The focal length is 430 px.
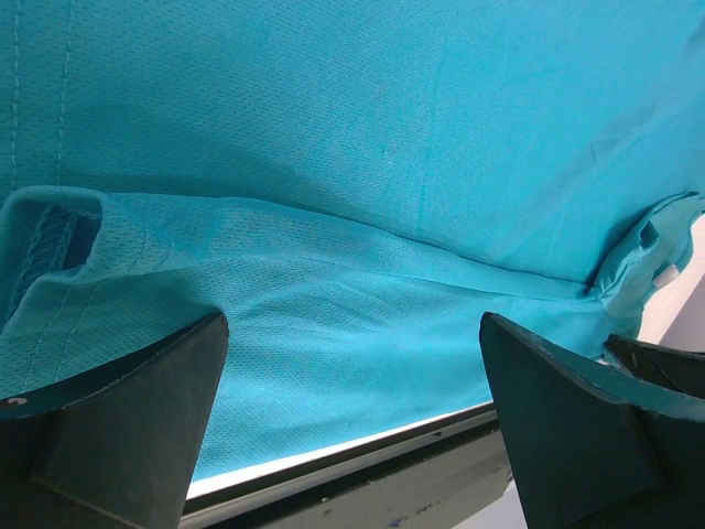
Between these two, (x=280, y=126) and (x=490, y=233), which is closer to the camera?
(x=280, y=126)

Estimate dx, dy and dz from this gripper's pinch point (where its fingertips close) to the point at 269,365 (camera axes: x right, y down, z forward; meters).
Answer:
(-0.032, 0.018, 0.022)

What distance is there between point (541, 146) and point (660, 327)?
55.1 cm

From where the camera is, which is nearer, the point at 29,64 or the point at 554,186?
the point at 29,64

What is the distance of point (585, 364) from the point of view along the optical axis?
0.098 meters

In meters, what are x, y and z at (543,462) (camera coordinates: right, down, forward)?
(0.044, 0.043, 0.101)

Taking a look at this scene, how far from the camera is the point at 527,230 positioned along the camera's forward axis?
0.241 m

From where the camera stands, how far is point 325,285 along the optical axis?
169 mm

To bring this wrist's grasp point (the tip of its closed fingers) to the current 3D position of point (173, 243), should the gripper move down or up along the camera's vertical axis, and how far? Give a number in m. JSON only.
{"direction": "up", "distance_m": 0.026}

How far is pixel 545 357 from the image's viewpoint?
10.1 centimetres

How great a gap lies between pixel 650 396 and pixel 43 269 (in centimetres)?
13.8

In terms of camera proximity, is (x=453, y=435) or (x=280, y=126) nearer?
(x=280, y=126)

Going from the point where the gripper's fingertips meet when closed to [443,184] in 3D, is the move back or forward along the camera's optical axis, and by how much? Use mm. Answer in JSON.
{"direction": "forward", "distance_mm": 35}

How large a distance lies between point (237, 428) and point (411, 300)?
94mm

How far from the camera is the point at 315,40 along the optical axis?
0.406 ft

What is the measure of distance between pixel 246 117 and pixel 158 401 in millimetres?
79

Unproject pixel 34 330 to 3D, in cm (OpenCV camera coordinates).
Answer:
(-8.4, 1.4, 11.5)

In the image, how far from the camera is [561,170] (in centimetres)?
23.2

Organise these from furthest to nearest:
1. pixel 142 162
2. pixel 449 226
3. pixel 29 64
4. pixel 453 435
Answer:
pixel 453 435 > pixel 449 226 > pixel 142 162 > pixel 29 64

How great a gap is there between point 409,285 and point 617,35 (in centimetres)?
15.3

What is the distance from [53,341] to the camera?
4.70 inches

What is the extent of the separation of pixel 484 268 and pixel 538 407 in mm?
134

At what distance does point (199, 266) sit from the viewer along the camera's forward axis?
0.134m

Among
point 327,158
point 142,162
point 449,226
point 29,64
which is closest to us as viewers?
point 29,64

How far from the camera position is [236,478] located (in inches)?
8.15

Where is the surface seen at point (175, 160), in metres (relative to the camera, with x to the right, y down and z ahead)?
(-0.049, -0.031, 0.118)

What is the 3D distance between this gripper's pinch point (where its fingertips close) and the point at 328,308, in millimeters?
28
